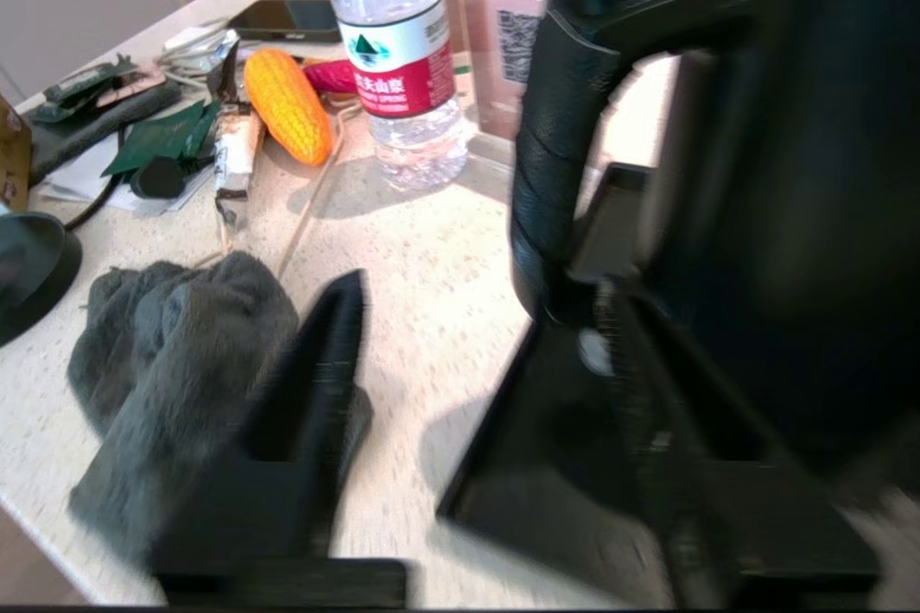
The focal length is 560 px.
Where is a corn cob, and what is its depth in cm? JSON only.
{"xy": [288, 104], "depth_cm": 41.8}
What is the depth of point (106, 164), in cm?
48.0
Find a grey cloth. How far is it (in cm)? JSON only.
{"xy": [168, 362], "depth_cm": 25.0}
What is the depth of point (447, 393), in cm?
28.4
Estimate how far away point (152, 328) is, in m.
0.317
